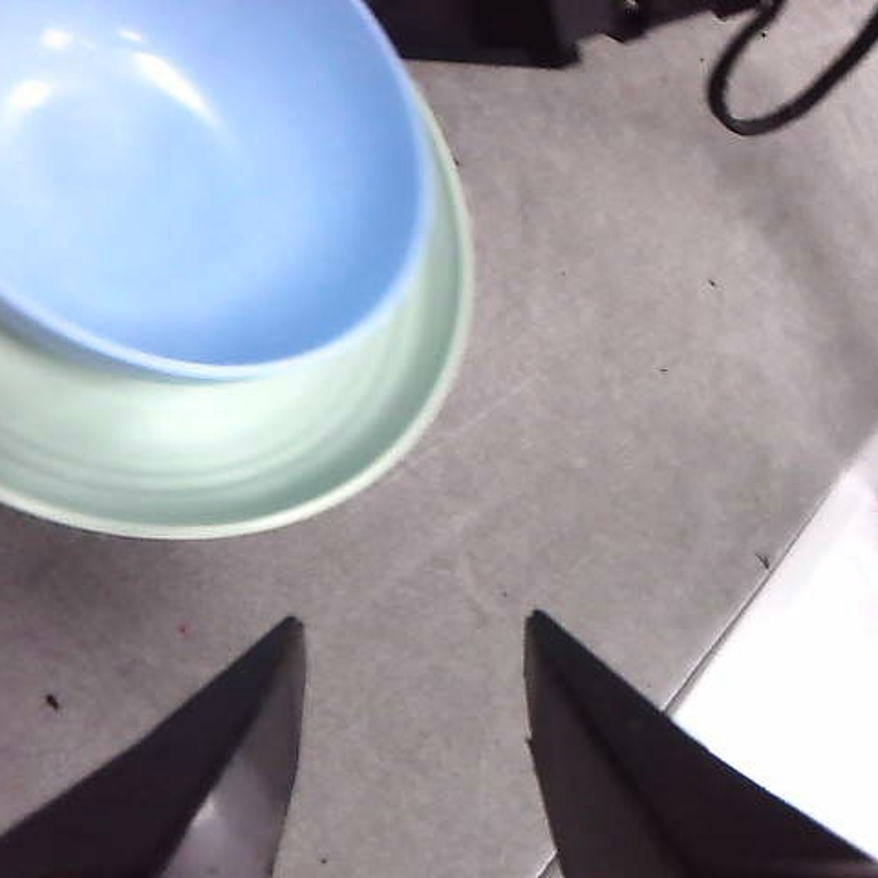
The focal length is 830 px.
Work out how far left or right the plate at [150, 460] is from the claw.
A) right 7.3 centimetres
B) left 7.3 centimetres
B
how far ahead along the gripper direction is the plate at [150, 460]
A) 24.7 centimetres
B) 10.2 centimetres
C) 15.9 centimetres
B
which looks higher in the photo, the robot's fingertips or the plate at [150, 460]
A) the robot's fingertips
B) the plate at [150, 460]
B
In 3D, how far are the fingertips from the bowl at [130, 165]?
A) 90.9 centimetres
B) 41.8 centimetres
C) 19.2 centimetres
C
